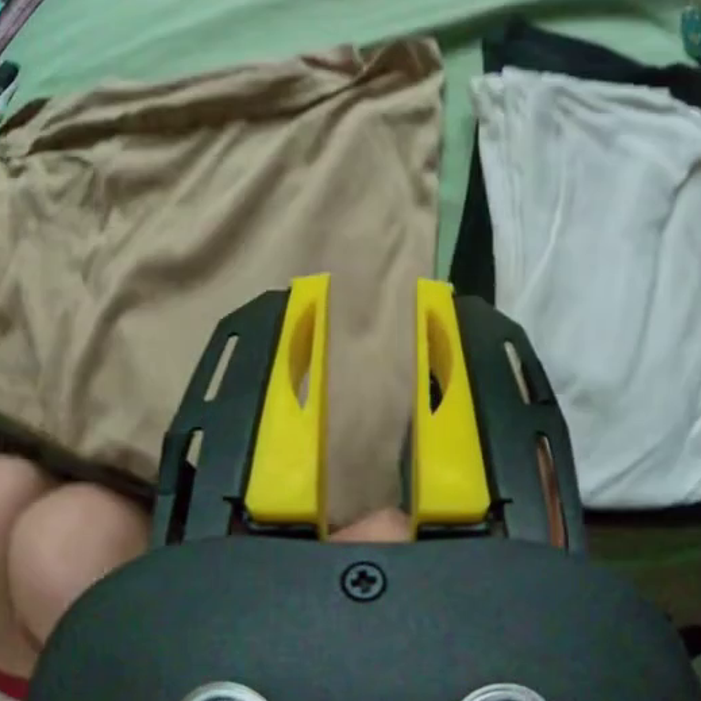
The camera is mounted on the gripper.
Report the point-to-point distance between the white garment seen at (631, 287) and point (91, 523).
A. 63.0 inches
B. 17.8 inches
C. 33.4 inches

B.

Find the depth of the white garment seen at (631, 287).
A. 18.1 inches
B. 8.3 inches
C. 39.9 inches
D. 87.6 inches

B.

What's the depth to point (91, 523)?
A. 10.4 inches
B. 17.2 inches

A.

